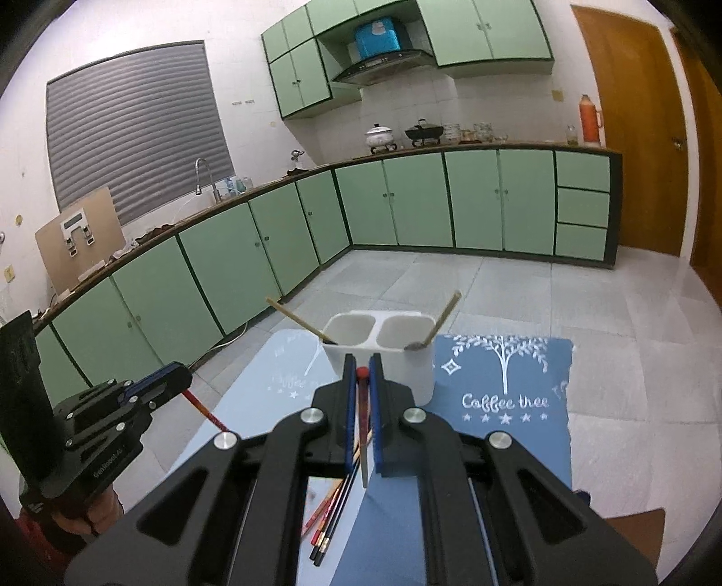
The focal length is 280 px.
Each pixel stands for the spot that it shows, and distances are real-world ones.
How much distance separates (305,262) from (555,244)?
1762mm

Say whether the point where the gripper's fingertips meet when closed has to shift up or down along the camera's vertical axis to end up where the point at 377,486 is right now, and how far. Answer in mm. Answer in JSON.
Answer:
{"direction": "down", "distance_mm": 201}

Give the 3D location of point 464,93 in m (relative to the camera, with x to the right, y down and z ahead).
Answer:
(0.809, -1.593, 1.645)

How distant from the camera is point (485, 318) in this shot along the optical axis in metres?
1.27

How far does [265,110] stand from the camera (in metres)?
2.03

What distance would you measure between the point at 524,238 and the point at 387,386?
1860mm

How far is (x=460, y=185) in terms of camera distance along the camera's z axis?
64.73 inches

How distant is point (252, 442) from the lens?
0.224 ft

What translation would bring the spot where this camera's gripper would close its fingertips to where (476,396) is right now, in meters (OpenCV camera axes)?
(0.168, 0.114, 0.235)

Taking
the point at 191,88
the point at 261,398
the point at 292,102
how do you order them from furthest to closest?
the point at 292,102, the point at 191,88, the point at 261,398

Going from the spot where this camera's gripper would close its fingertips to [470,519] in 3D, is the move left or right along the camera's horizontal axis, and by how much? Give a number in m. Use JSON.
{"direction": "right", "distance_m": 0.021}

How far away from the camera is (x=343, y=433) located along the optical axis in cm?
7.4

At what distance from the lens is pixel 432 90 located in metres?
1.77

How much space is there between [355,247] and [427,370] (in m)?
2.18

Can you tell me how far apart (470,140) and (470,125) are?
40.2 cm

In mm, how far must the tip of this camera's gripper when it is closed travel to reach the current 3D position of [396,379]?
243

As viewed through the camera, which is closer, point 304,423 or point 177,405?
point 304,423

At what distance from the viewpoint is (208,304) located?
1.44m

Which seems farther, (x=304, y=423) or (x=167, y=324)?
(x=167, y=324)

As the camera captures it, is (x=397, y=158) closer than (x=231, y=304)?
No

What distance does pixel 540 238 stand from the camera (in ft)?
4.94

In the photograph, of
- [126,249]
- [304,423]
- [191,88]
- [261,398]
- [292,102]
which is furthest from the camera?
[292,102]

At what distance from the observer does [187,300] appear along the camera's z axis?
51.89 inches

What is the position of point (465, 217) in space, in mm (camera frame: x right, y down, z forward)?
(707, -525, 1752)

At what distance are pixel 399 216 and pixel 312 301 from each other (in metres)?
0.92

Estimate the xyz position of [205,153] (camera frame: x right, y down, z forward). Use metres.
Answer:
(-1.219, -1.101, 1.706)

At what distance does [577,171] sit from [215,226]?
213.8 cm
